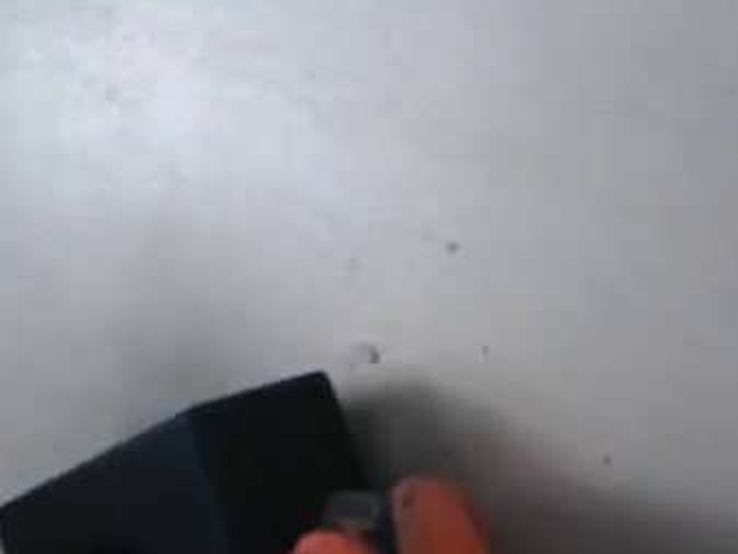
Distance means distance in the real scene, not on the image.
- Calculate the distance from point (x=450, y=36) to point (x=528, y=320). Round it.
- 4 cm
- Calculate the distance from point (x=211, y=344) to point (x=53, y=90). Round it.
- 5 cm
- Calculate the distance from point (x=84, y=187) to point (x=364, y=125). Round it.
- 6 cm
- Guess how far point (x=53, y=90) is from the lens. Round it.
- 18 cm
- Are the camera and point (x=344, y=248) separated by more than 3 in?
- yes
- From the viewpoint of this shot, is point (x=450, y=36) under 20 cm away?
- yes
